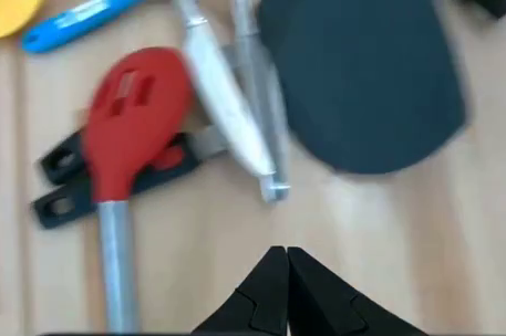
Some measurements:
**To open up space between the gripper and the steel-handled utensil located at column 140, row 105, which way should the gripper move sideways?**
right

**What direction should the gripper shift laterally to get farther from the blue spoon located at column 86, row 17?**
right

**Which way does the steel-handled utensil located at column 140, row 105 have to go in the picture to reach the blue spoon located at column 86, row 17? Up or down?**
up

